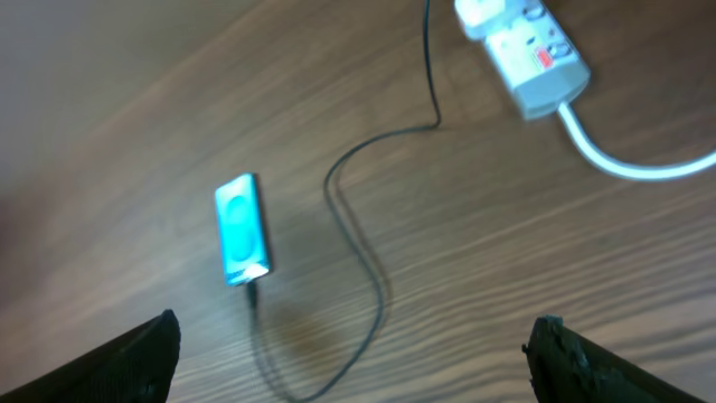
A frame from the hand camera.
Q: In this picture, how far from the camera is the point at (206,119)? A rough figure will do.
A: 593 millimeters
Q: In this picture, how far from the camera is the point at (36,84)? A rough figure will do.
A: 621 millimeters
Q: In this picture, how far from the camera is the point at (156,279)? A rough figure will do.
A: 548 millimeters
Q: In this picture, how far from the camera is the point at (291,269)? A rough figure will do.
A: 450 millimeters
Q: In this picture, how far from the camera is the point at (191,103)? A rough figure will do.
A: 621 millimeters
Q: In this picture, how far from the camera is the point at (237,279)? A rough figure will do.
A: 471 millimeters
